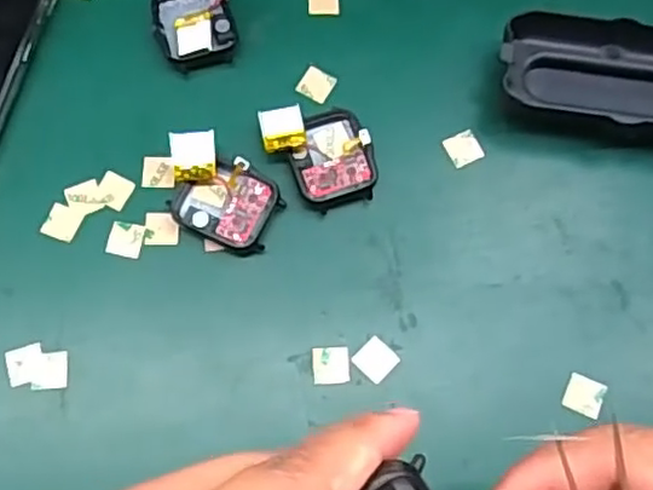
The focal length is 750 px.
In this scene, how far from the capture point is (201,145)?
33.6 cm

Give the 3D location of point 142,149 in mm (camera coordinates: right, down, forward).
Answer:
(-88, -46, 353)

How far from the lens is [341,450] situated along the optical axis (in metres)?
0.196

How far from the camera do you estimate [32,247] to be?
33.9cm

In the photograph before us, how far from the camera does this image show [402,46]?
374 mm

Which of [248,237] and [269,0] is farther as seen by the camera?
[269,0]

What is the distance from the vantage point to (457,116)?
364 mm

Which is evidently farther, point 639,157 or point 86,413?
point 639,157

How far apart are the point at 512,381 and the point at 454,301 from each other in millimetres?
42

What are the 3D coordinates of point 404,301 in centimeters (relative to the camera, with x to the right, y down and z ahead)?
(3.5, 2.5, 33.8)

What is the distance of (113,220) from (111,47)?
9.1 centimetres

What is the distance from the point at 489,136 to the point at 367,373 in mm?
129

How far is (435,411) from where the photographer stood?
325mm

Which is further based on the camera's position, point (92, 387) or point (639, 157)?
point (639, 157)

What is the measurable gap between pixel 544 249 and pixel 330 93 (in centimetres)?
12.6

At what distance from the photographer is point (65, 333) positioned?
328 millimetres

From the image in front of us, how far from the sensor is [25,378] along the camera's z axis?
1.054 ft

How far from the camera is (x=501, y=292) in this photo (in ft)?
1.126

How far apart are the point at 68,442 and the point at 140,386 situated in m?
0.038

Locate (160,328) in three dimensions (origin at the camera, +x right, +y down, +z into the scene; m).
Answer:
(-0.073, 0.037, 0.329)
